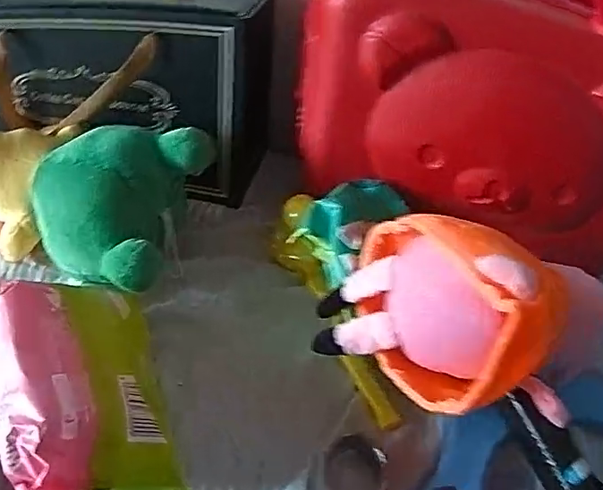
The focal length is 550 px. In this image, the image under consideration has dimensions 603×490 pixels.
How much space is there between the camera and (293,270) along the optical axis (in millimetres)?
427

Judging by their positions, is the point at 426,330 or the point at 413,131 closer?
the point at 426,330

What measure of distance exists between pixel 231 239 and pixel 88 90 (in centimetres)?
17.6

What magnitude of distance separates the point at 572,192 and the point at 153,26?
1.078 ft

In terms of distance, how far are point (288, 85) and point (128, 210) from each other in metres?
0.26

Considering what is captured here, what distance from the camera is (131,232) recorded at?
1.165 feet

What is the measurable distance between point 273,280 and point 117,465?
20.4cm

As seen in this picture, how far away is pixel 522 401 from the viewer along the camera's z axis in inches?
12.54

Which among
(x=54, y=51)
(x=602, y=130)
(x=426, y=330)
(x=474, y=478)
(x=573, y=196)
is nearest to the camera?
(x=426, y=330)

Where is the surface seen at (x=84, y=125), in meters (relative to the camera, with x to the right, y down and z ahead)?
(-0.176, -0.105, 0.429)

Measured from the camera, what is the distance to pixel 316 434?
1.066ft

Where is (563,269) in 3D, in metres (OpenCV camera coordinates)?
(0.167, 0.009, 0.320)

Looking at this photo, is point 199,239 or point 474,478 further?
point 199,239

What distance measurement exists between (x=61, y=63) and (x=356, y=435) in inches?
14.39

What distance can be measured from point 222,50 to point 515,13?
0.21 metres

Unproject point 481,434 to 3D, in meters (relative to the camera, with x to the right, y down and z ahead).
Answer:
(0.122, 0.116, 0.330)

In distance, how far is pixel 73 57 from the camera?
0.41 meters

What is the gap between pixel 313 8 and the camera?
0.36 metres

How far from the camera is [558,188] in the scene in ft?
1.21

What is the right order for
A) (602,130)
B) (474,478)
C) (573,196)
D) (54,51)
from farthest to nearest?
(54,51) > (573,196) > (602,130) > (474,478)

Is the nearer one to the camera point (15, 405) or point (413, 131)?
point (15, 405)

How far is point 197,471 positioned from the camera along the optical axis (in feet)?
0.97

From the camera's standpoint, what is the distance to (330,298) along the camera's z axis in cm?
33.1
